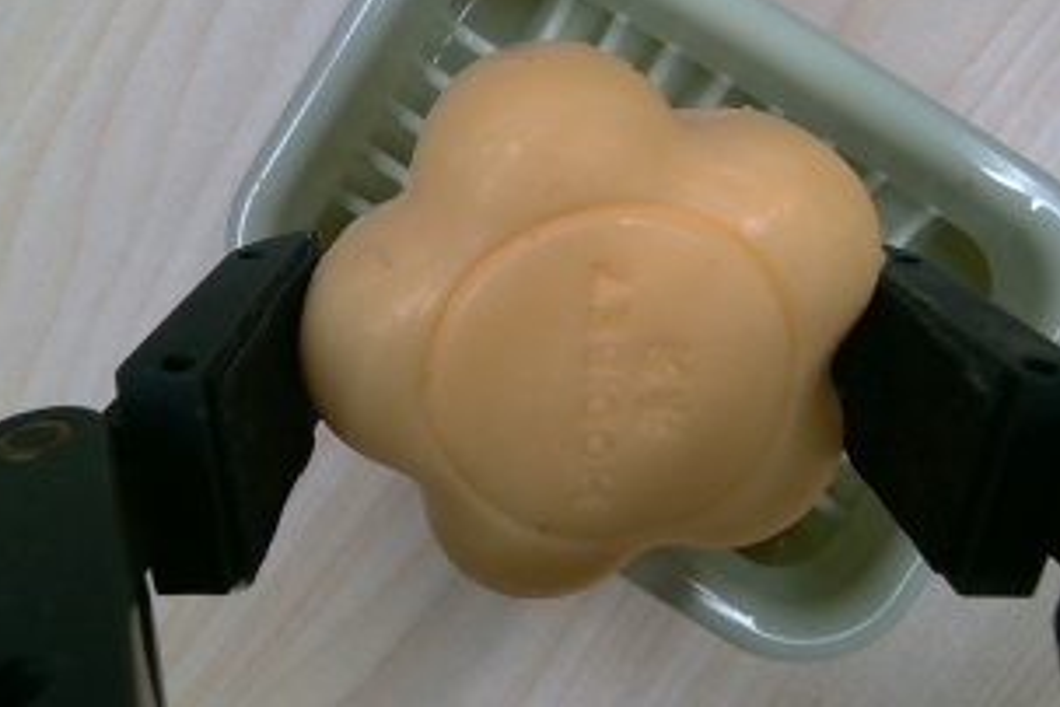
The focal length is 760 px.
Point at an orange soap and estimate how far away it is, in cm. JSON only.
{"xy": [589, 306], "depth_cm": 7.5}
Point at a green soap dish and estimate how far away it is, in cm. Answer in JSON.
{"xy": [984, 190], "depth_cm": 11.2}
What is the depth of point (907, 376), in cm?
8.2
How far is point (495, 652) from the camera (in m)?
0.15
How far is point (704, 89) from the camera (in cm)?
12.9
